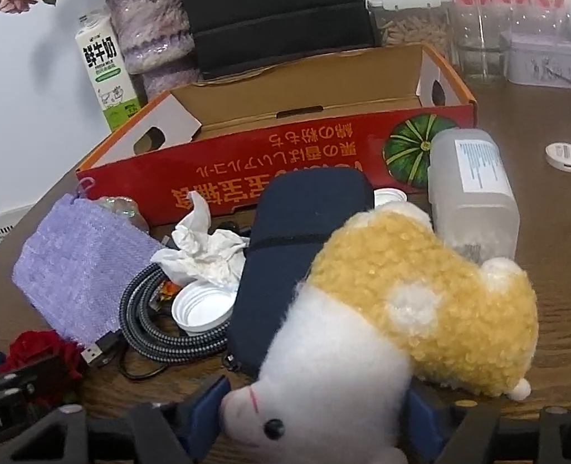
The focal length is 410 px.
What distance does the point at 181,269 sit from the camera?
23.9cm

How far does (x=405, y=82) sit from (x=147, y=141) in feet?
1.006

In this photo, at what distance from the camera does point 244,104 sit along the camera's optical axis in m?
0.517

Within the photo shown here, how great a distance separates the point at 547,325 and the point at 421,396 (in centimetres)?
12.6

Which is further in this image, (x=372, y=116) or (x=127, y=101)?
(x=127, y=101)

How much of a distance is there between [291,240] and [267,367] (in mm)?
99

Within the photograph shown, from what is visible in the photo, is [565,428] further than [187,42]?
No

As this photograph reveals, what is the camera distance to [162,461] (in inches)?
2.58

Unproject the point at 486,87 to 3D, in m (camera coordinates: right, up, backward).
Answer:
(0.260, 0.200, -0.481)

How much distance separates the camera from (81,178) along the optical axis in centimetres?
33.8

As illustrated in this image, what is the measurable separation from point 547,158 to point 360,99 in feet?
0.813

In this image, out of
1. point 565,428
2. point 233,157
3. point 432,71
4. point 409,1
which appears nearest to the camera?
point 565,428

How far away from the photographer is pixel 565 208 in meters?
0.255

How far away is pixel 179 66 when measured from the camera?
619 mm

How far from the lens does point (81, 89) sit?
2.595 ft

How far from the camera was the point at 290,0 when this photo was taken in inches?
20.33

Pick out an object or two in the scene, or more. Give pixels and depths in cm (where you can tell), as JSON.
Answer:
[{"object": "milk carton", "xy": [104, 69], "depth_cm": 64.5}, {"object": "clear plastic bottle", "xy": [472, 195]}]

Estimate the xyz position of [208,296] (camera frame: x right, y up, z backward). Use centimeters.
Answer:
(-4.6, -3.7, -24.0)
